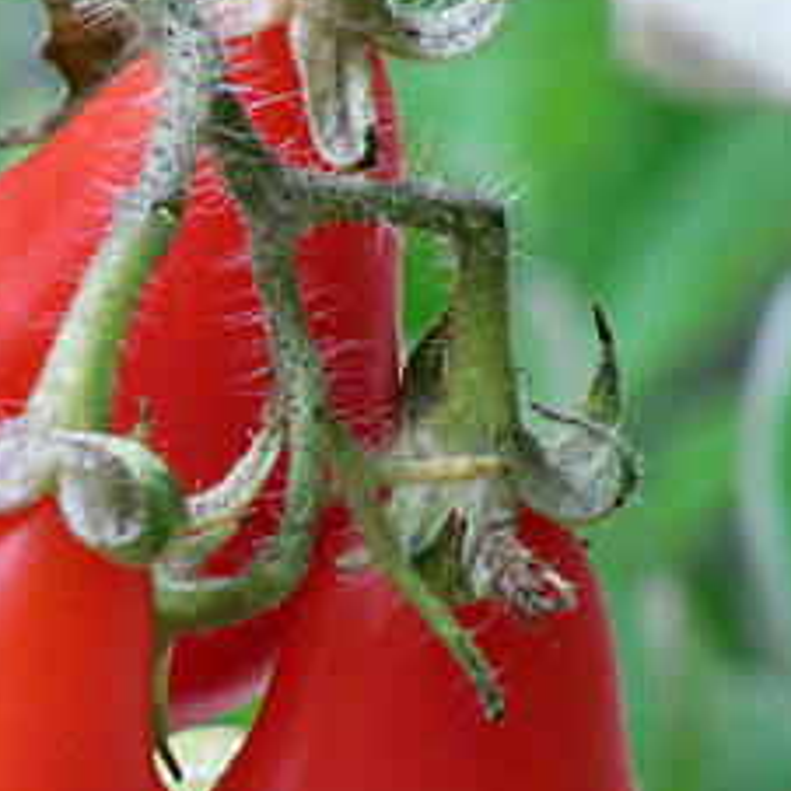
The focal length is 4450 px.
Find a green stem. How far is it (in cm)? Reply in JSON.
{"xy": [131, 246], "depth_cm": 25.7}
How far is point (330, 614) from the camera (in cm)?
27.3
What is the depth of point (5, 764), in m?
0.256
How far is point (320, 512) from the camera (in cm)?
27.3
